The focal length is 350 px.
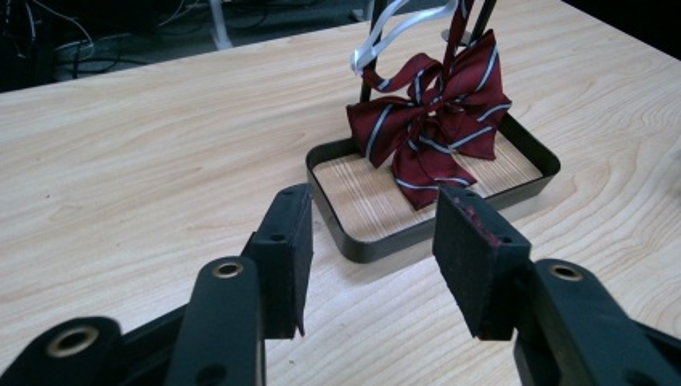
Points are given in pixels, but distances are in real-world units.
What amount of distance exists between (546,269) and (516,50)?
48.3 centimetres

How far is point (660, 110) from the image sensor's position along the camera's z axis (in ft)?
1.30

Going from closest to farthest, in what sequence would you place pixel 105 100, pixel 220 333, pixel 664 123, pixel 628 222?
pixel 220 333 < pixel 628 222 < pixel 105 100 < pixel 664 123

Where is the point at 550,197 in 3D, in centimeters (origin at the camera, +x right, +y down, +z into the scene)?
(18.3, 0.3, 30.4)

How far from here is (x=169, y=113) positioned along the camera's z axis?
340 mm

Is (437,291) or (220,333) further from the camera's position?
(437,291)

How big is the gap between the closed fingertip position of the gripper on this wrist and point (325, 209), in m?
0.15

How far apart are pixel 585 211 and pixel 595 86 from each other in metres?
0.21

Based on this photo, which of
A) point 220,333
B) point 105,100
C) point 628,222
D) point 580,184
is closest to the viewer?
point 220,333

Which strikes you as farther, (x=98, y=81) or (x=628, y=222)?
(x=98, y=81)

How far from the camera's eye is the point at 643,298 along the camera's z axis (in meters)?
0.25

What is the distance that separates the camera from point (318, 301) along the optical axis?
0.772ft

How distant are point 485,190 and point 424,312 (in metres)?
0.12

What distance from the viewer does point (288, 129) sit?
0.34m

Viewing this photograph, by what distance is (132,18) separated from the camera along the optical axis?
1344 mm

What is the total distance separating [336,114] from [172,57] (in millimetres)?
1471

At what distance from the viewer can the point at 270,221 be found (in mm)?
83

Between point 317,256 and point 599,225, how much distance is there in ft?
0.77

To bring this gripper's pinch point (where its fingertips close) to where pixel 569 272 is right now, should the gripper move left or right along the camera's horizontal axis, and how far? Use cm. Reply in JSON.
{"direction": "right", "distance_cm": 3.5}

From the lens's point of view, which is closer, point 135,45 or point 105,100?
point 105,100

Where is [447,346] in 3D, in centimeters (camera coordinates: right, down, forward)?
(6.8, 9.8, 22.2)

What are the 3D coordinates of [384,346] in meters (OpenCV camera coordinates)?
(0.028, 0.097, 0.220)

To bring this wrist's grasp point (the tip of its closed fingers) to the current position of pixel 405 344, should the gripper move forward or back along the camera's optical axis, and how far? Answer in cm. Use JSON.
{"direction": "forward", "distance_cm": 10.8}

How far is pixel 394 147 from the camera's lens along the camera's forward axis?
28.5 cm

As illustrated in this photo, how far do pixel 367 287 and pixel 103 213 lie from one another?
20.8cm

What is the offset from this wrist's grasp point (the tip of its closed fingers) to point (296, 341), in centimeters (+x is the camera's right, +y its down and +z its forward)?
(-3.8, 8.6, 10.5)

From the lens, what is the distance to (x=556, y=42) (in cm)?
48.2
